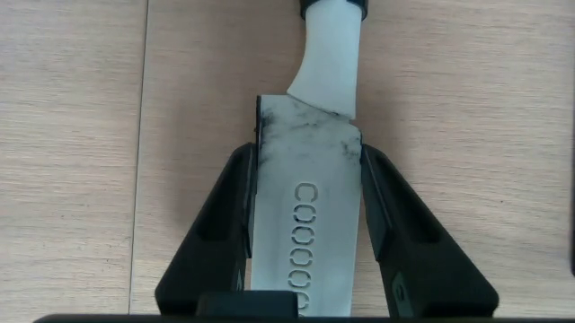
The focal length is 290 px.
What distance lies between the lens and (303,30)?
0.145 meters

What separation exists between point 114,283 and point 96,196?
1.73 inches

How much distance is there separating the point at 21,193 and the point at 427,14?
218 mm

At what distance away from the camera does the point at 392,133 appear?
0.474 ft

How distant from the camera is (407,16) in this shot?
14.5 cm

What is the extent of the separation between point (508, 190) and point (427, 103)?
2.36 inches

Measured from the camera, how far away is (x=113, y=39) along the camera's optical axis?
0.143 meters

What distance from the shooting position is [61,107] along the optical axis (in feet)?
0.468

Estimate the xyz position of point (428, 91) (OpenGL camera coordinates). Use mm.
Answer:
(70, 35, -145)

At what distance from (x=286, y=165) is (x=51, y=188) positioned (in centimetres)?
11.8

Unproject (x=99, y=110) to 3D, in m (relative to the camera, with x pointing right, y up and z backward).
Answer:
(-0.092, 0.025, -0.143)

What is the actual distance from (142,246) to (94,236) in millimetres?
24

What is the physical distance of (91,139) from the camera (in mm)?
143

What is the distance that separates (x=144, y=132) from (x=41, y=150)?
51 mm

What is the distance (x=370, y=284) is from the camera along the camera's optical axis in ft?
0.456

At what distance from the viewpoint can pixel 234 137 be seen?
5.63 inches

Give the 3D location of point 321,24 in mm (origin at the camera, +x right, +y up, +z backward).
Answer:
(14, 58, -123)

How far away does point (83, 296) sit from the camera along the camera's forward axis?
0.145 metres
